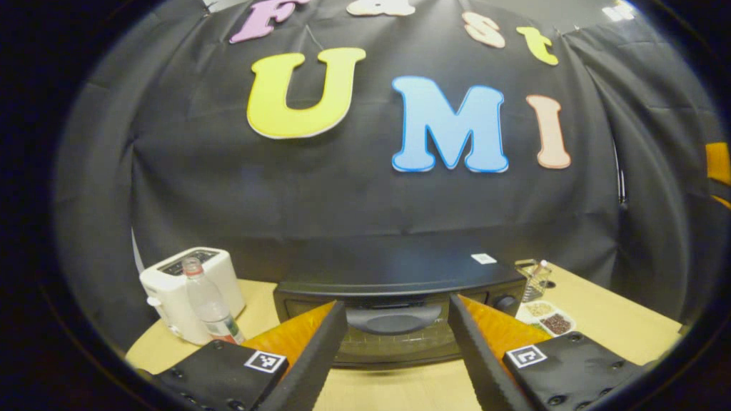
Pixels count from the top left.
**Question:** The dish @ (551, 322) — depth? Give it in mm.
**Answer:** 306 millimetres from the camera.

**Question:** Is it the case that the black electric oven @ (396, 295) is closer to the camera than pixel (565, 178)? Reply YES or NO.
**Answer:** YES

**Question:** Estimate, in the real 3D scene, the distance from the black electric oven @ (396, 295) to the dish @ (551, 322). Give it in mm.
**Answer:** 401 millimetres

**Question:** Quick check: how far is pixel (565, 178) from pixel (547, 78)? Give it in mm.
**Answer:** It comes to 493 millimetres.

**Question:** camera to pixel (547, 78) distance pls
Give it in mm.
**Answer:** Around 570 millimetres.

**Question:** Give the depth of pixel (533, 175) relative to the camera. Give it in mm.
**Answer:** It's roughly 589 millimetres from the lens.

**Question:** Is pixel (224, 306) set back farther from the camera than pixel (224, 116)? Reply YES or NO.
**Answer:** NO

